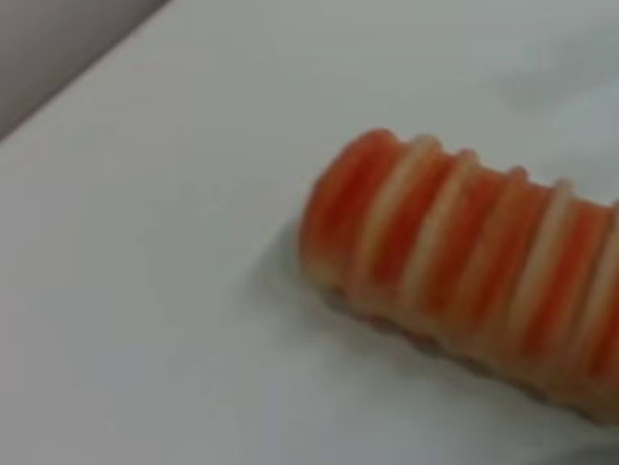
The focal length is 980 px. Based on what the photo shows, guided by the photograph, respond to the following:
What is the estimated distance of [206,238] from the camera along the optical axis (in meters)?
0.32

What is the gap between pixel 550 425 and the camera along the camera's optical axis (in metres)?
0.28

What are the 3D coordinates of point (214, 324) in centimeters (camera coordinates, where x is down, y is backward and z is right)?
(2.8, -29.5, -2.9)

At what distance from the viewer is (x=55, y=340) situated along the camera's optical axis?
0.29 m

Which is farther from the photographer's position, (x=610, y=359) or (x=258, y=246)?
(x=258, y=246)

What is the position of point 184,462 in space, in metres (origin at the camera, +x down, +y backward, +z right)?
(0.063, -0.268, -0.034)

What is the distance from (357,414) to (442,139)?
0.11 m

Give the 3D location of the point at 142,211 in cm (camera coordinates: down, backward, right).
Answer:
(-0.7, -32.2, -5.5)

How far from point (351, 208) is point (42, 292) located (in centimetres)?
10.0

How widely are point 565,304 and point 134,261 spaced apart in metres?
0.13

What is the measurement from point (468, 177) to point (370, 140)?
34mm

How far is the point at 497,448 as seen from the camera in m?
0.27

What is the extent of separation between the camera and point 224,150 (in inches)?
13.31

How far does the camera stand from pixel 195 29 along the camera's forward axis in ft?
1.23

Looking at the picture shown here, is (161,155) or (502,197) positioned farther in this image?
(161,155)

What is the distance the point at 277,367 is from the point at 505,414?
0.07 metres

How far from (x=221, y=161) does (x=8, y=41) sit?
9.2cm

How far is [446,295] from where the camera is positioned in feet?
0.87

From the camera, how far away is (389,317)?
0.28 m

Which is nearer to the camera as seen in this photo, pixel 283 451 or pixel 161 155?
pixel 283 451

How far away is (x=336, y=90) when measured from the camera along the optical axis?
35.5cm
